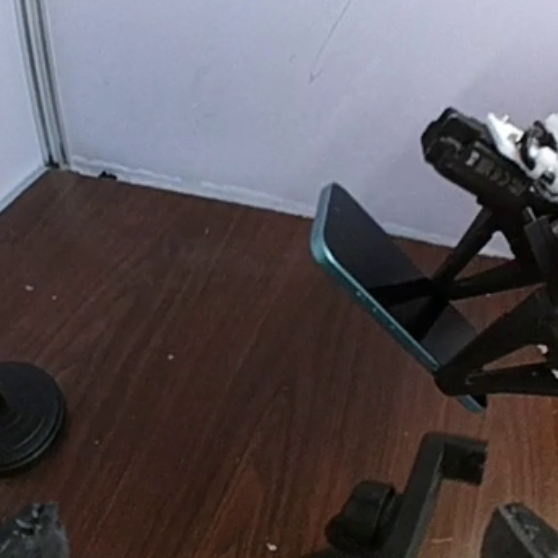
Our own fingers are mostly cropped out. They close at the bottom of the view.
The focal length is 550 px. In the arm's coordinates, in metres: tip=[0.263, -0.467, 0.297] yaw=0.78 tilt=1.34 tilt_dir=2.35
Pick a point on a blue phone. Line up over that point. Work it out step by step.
Blue phone: pixel (351, 245)
Spot straight below the gripper: below the picture
Error right in the picture ~ 0.039 m
Error up in the picture ~ 0.177 m
Picture right, in the arm's axes = (cos(yaw), sin(yaw)) = (cos(0.78), sin(0.78)) = (0.711, 0.703)
Picture up, in the arm's axes = (-sin(yaw), cos(yaw)) = (-0.703, 0.711)
Move = error right * picture right + error up * picture up = 0.039 * (0.711, 0.703) + 0.177 * (-0.703, 0.711) = (-0.097, 0.153) m
Target = tip + move = (0.263, -0.467) + (-0.097, 0.153) = (0.166, -0.314) m
Length of the move = sqrt((-0.097)**2 + 0.153**2) = 0.181 m
Lined up before the move (within 0.02 m)? 0.181 >= 0.02, so no
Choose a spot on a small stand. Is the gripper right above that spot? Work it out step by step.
Small stand: pixel (2, 419)
Spot straight below the gripper: below the picture
Error right in the picture ~ -0.219 m
Error up in the picture ~ 0.193 m
Picture right, in the arm's axes = (cos(yaw), sin(yaw)) = (cos(0.78), sin(0.78)) = (0.711, 0.703)
Picture up, in the arm's axes = (-sin(yaw), cos(yaw)) = (-0.703, 0.711)
Move = error right * picture right + error up * picture up = -0.219 * (0.711, 0.703) + 0.193 * (-0.703, 0.711) = (-0.291, -0.017) m
Target = tip + move = (0.263, -0.467) + (-0.291, -0.017) = (-0.028, -0.484) m
Length of the move = sqrt((-0.291)**2 + (-0.017)**2) = 0.291 m
Lined up (within 0.02 m)? 0.291 >= 0.02, so no
